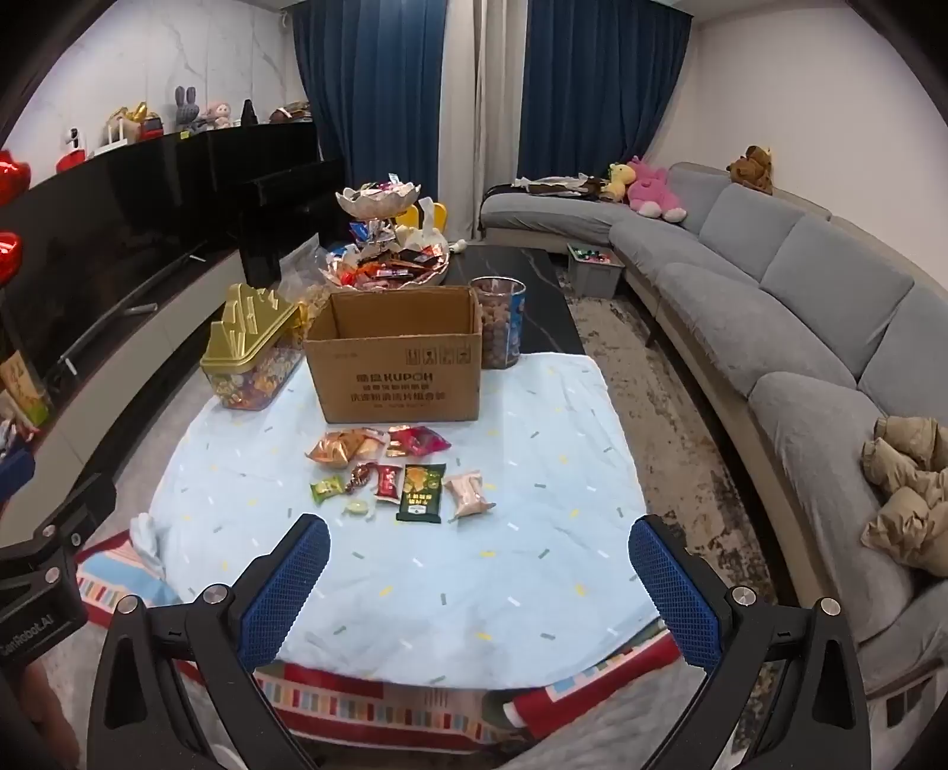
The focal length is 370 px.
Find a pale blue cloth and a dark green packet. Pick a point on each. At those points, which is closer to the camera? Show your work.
Pale blue cloth: pixel (521, 594), depth: about 34.4 cm
Dark green packet: pixel (419, 503), depth: about 41.8 cm
Depths: 34.4 < 41.8
Answer: pale blue cloth
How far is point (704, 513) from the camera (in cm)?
85.7
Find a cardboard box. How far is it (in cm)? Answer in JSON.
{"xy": [386, 356], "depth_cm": 44.8}
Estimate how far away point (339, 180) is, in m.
2.221
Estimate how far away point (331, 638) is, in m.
0.294
